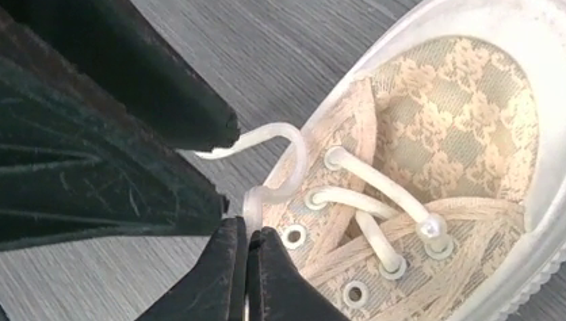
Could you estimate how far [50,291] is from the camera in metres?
0.320

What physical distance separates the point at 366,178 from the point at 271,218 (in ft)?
0.122

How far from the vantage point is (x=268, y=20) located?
0.281 m

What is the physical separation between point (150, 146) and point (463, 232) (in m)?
0.104

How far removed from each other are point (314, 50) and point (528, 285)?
0.444 feet

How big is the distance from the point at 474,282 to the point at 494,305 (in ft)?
0.036

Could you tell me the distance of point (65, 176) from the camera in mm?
139

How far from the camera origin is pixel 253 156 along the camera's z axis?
0.275 m

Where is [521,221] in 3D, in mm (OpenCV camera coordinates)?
(73, 19, 181)

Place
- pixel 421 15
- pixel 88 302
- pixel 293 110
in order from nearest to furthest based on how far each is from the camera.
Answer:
pixel 421 15, pixel 293 110, pixel 88 302

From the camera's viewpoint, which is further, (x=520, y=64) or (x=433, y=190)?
(x=433, y=190)

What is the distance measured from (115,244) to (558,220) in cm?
21.4

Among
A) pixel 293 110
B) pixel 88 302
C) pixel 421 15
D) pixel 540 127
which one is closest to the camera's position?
pixel 540 127

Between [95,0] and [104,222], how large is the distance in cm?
5.8

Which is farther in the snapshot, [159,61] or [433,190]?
[433,190]

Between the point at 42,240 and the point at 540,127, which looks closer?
the point at 42,240

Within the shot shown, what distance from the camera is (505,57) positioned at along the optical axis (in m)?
0.183

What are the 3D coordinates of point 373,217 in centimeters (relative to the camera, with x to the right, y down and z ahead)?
(3.0, 1.9, 19.5)

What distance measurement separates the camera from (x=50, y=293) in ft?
1.051

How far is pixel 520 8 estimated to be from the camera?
0.182m

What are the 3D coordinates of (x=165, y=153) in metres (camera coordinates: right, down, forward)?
(-0.028, -0.002, 0.139)

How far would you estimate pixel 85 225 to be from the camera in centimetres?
14.7

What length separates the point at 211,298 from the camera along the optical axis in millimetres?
94
